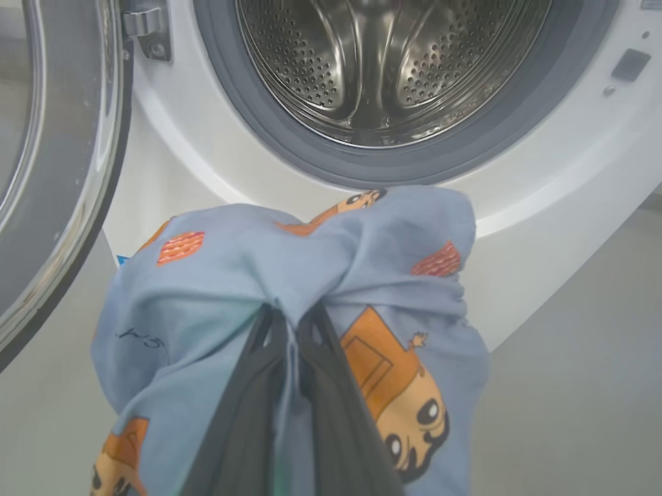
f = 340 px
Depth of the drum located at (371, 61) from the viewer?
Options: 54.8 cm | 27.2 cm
54.8 cm
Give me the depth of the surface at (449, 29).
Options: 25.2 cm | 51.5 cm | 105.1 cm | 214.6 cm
51.5 cm
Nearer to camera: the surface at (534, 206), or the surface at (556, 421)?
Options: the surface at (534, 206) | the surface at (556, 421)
the surface at (534, 206)
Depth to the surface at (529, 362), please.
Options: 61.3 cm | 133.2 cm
61.3 cm
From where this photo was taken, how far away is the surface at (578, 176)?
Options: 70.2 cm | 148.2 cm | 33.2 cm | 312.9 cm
33.2 cm
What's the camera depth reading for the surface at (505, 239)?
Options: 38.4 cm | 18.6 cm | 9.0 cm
38.4 cm
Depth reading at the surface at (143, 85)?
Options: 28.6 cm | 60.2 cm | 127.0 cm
28.6 cm
